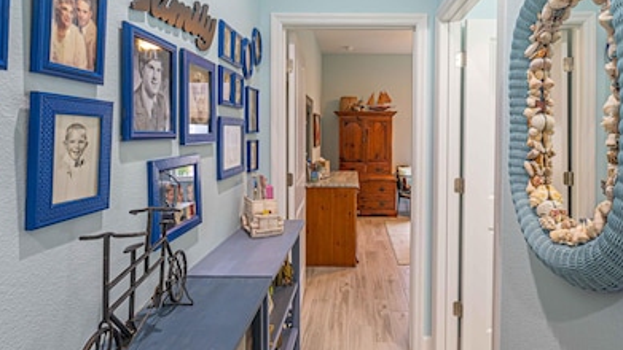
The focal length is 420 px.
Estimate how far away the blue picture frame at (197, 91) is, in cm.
147.2
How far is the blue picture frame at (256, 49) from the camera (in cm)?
232.0
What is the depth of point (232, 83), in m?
1.81
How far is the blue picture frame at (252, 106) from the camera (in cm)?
222.5
